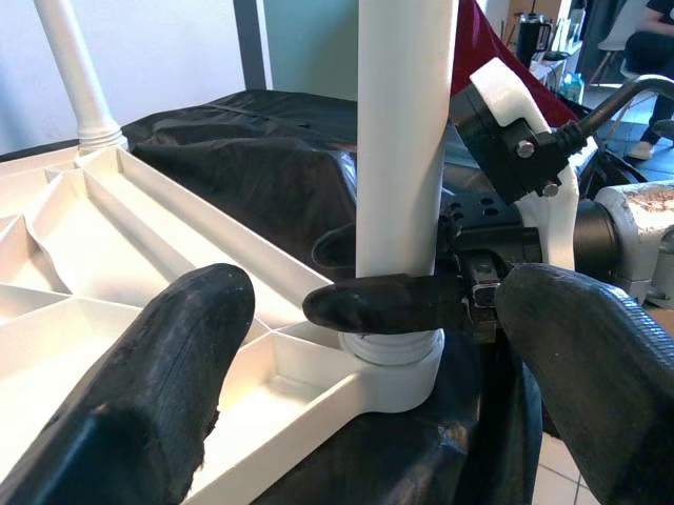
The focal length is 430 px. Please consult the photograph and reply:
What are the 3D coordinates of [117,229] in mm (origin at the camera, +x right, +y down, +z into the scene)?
(-196, -21, 354)

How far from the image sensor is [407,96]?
0.17 metres

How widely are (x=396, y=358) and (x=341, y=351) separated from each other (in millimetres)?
29

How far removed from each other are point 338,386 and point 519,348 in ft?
0.39

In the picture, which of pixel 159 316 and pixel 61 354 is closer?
pixel 159 316

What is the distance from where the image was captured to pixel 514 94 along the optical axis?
15.7cm

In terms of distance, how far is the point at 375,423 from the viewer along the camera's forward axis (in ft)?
0.68

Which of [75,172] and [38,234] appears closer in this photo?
[38,234]

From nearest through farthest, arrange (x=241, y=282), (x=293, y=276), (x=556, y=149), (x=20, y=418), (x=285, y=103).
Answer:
(x=241, y=282) → (x=556, y=149) → (x=20, y=418) → (x=293, y=276) → (x=285, y=103)

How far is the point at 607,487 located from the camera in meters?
0.07

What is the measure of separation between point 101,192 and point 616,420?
42.8 centimetres

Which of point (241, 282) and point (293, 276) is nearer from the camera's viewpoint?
point (241, 282)

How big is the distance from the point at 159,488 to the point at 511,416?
21.6cm

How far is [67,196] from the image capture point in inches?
15.44

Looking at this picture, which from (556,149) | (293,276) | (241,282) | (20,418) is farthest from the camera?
(293,276)

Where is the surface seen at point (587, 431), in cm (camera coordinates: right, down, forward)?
(4.1, 3.0, 7.2)

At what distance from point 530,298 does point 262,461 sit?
0.453 feet

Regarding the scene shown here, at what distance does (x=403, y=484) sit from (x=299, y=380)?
0.07m

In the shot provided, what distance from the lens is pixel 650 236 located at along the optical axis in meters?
0.19

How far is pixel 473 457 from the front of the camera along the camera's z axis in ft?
0.68

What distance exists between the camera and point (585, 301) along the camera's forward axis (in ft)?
0.24

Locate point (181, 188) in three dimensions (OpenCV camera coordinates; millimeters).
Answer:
(-148, -58, 373)

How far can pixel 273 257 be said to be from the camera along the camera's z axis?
28.8cm
